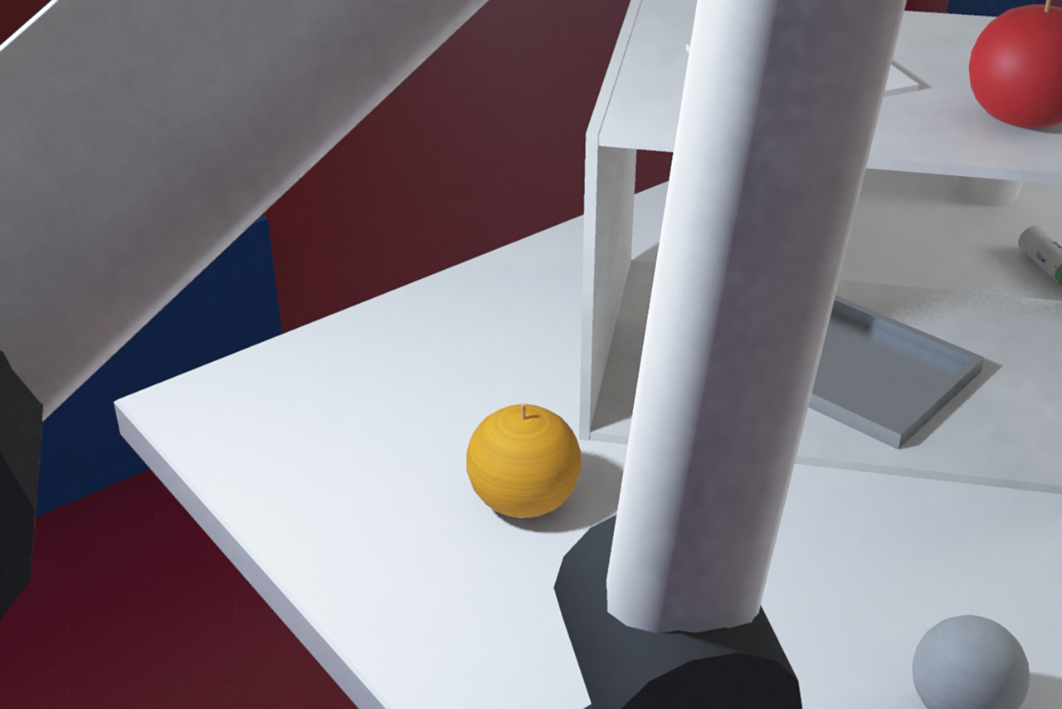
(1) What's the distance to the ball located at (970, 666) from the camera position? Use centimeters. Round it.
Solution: Somewhere near 67 cm.
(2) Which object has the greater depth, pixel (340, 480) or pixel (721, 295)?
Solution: Pixel (340, 480) is further.
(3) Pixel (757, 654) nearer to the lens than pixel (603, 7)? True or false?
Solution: true
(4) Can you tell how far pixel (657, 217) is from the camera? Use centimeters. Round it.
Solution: Pixel (657, 217) sits about 110 cm away.
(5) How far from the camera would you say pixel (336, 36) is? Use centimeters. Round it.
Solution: The camera is 29 cm from pixel (336, 36).
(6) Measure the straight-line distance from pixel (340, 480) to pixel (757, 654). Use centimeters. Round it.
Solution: Approximately 37 cm.
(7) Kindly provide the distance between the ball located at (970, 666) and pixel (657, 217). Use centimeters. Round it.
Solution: 51 cm
